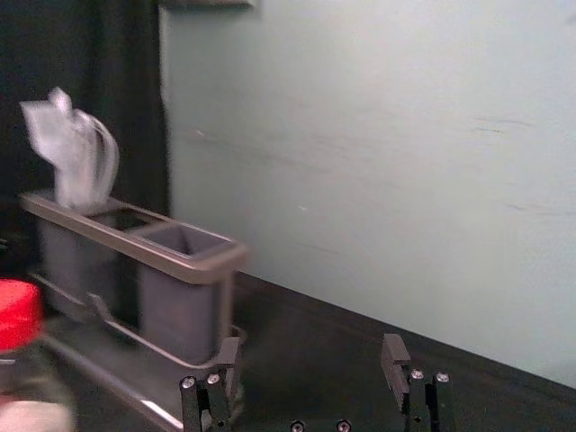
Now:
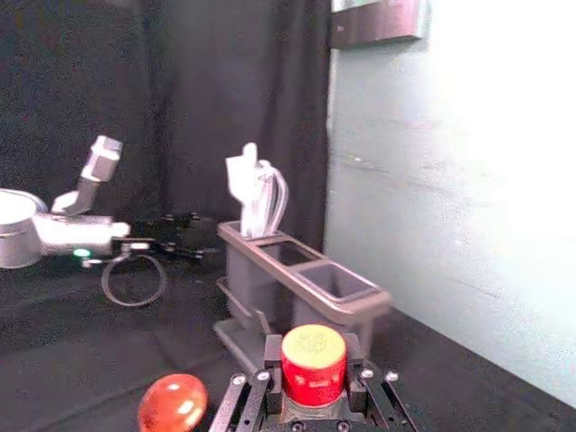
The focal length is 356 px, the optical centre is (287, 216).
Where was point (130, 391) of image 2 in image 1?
out of view
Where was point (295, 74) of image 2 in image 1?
[120, 33]
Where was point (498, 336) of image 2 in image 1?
[342, 289]
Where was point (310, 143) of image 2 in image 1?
[145, 115]
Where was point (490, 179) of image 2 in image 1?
[325, 146]
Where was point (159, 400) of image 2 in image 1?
out of view
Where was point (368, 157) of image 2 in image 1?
[211, 129]
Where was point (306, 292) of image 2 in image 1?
[153, 255]
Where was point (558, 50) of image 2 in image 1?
[370, 29]
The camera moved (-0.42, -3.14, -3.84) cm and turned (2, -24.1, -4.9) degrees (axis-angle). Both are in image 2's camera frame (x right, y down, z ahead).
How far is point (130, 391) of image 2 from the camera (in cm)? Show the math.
Match in image 1: out of view, so can't triangulate
Depth ≈ 39.5 cm
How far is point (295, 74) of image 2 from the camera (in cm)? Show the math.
Match in image 1: (120, 33)
Lens distortion: small
Without the rotation = (120, 33) rotated by (-2, 24.1, 4.9) degrees = (295, 57)
Disparity in y = 57 - 74 = -17 px
Pixels from centre = 57 - 216 = -159 px
Depth = (focal length * move down - pixels from centre * move ahead) / disparity = (356 * (-3.14) - (-159) * (-3.84)) / (-17) = (-1117.84 - 610.56) / (-17) = -1728.4 / (-17) = 101.7 cm
